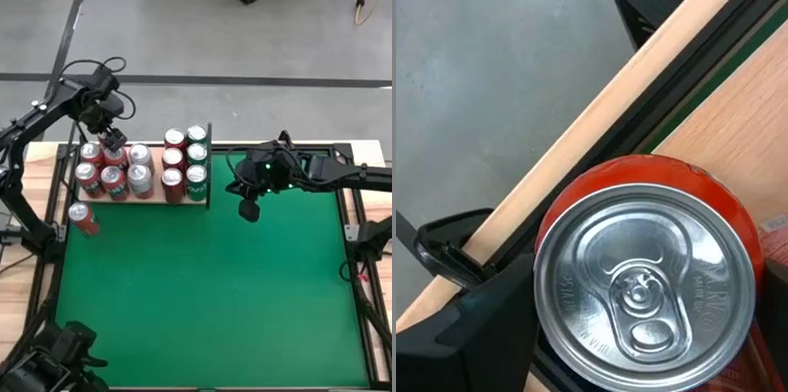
1. How far off is the orange can seen at (644, 284) from whoever took this picture, in inches? A rough figure will do. Say it as you would aloud.
three inches
